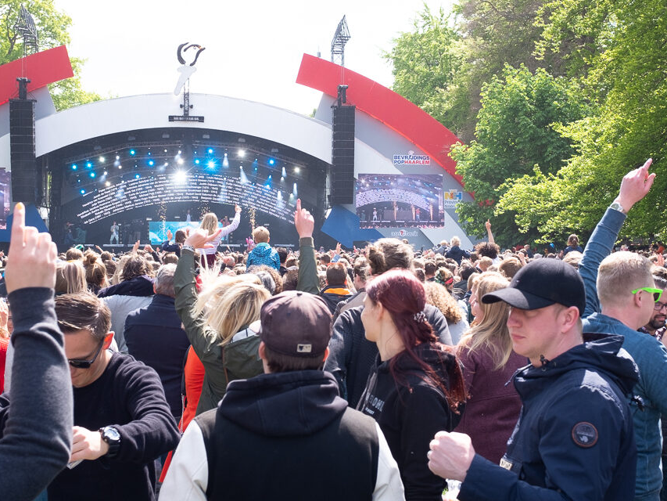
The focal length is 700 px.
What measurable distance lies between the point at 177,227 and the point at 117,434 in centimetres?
2715

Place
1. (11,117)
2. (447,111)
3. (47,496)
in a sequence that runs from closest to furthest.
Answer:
(47,496) < (11,117) < (447,111)

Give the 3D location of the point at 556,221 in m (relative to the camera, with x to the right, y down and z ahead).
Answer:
(6.84, -0.88, 21.34)

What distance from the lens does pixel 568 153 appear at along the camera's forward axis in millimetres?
25140

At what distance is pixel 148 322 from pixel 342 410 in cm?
284

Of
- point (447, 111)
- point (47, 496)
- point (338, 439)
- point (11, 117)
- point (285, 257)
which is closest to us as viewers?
point (338, 439)

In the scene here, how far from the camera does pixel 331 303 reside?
5448 mm

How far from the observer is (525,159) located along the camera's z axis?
1023 inches

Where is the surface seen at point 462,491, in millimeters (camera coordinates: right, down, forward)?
(377, 702, 2041)

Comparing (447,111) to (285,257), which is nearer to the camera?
(285,257)

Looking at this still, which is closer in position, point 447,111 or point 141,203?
point 141,203

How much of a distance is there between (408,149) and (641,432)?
85.6 ft

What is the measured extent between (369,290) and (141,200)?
88.6 ft

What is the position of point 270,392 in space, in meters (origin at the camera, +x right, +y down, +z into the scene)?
(-0.18, 0.42, 2.10)

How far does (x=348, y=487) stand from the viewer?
210 cm

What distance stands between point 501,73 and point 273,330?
105 ft

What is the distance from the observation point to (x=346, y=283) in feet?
20.1

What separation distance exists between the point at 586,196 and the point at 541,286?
18.5m

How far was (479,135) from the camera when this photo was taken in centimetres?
2689

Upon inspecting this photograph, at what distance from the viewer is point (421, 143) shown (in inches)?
1107

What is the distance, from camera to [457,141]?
2817cm

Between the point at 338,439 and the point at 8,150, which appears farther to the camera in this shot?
the point at 8,150

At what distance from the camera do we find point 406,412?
262cm
